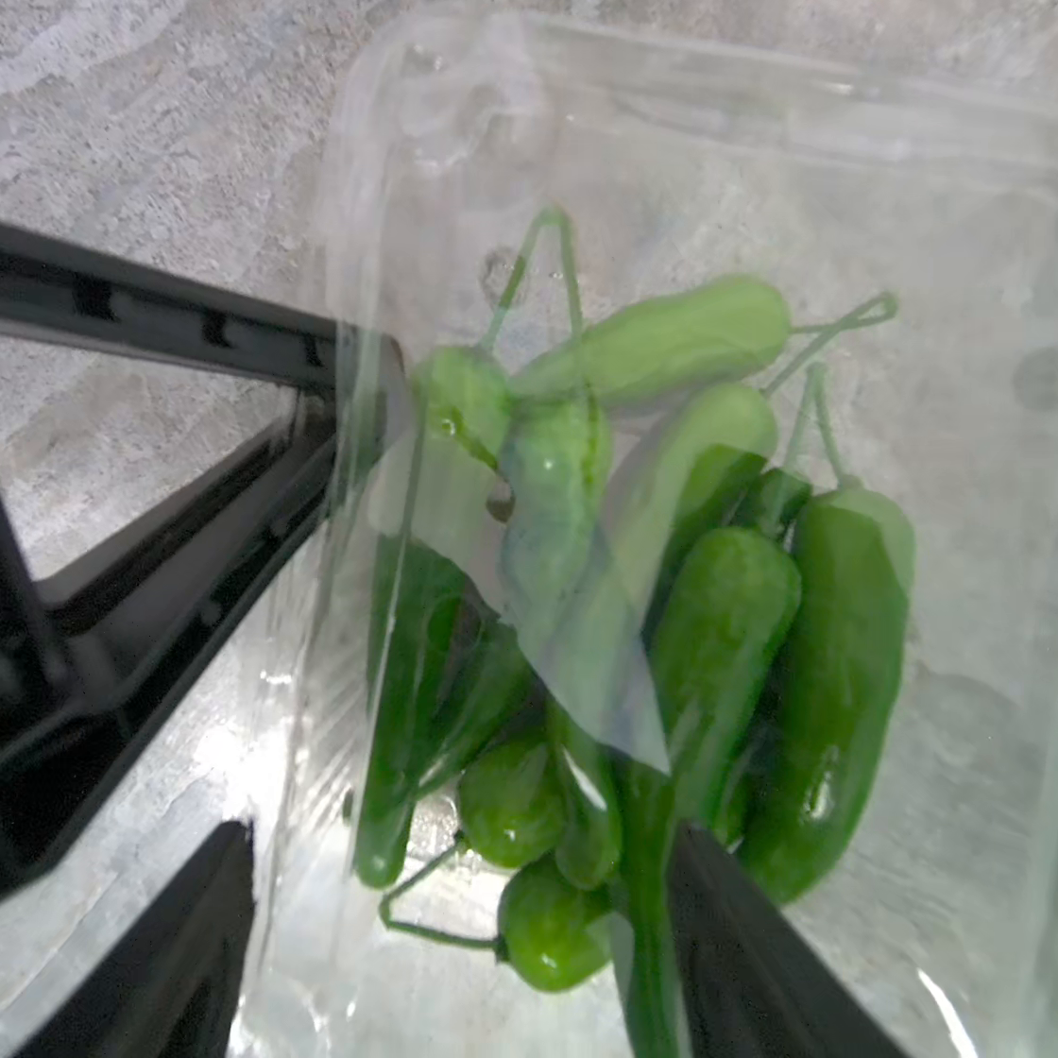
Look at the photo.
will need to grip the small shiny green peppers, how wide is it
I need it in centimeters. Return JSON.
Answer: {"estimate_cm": 2.2}
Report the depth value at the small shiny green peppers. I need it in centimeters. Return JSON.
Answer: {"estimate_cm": 12.1}
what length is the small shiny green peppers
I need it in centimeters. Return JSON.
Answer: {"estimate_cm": 4.3}
